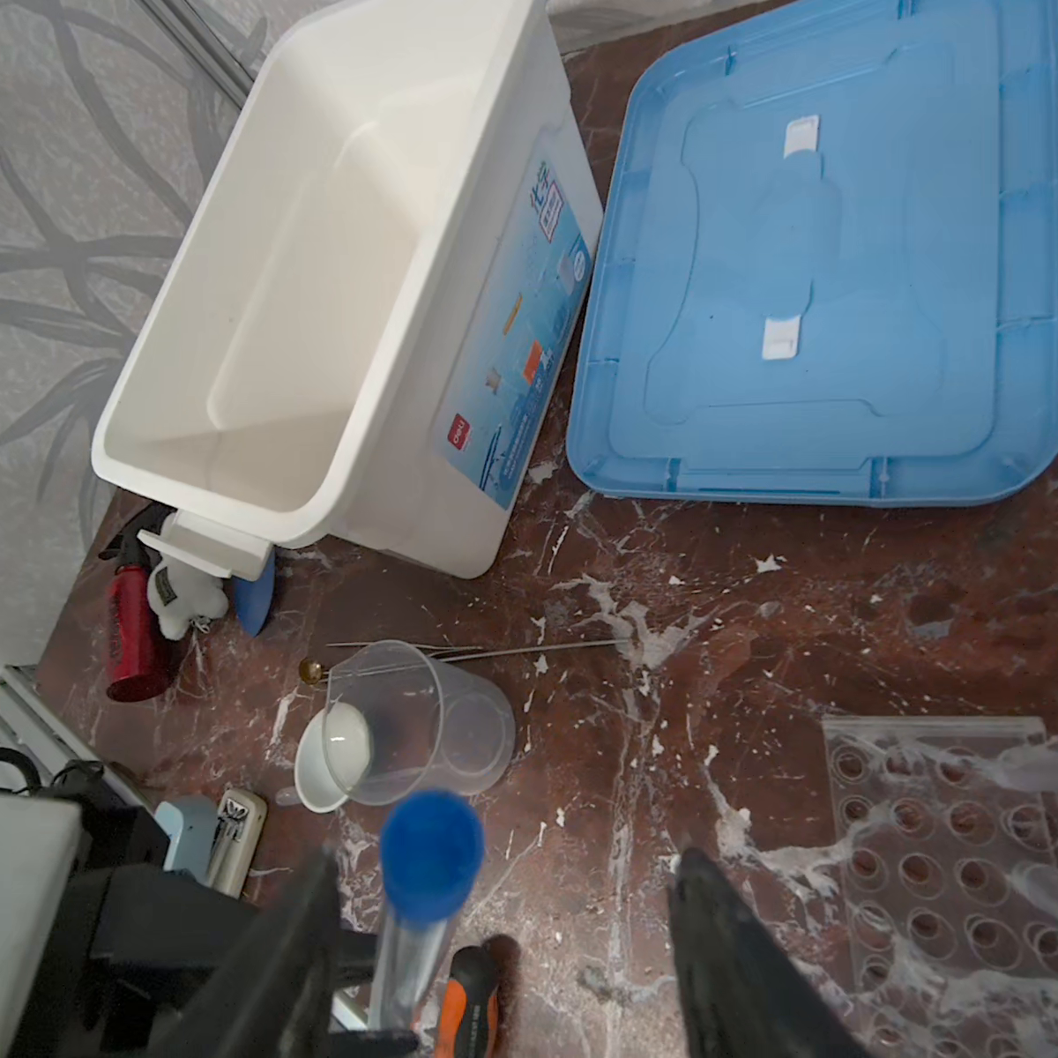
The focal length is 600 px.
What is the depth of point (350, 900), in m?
0.389
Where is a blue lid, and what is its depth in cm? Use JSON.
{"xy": [828, 324], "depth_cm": 34.2}
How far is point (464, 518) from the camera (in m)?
0.360
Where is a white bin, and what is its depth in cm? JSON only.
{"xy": [339, 376], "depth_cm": 50.8}
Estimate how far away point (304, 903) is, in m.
0.080
